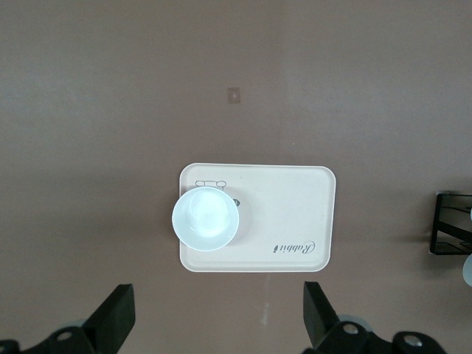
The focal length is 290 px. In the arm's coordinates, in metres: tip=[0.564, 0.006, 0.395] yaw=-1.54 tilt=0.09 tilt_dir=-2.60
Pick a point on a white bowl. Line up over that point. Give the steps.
White bowl: pixel (205, 215)
Where the gripper would land: (224, 178)
Offset right in the picture ≈ -0.038 m
Offset up in the picture ≈ -0.068 m
Picture right, in the arm's axes = (cos(yaw), sin(yaw)) = (cos(-1.54), sin(-1.54)) = (0.031, -1.000)
Picture up, in the arm's axes = (-sin(yaw), cos(yaw)) = (1.000, 0.031)
Move = offset right · picture right + offset up · picture up = -0.038 · (0.031, -1.000) + (-0.068) · (1.000, 0.031) = (-0.069, 0.036) m
Goal = tip + move = (0.564, 0.006) + (-0.069, 0.036) = (0.495, 0.042) m
Distance to move = √((-0.069)² + 0.036²) = 0.078 m
Lined up already (within 0.02 m)? 0.078 ≥ 0.02, so no
